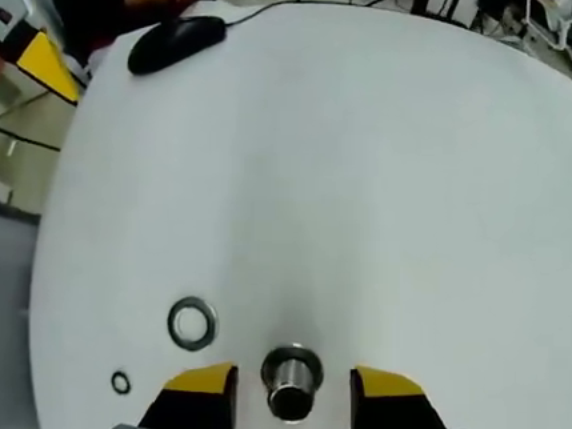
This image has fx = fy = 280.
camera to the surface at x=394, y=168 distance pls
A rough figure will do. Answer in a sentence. Its depth is about 194 mm.
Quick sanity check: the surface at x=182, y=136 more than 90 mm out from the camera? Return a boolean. true
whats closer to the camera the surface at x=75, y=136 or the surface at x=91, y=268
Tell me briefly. Looks like the surface at x=91, y=268.
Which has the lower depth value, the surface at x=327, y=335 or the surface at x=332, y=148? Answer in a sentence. It's the surface at x=327, y=335.
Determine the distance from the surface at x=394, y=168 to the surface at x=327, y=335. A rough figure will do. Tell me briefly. Roughly 125 mm in a straight line.
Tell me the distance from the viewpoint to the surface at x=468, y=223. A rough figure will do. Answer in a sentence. I'd say 178 mm.
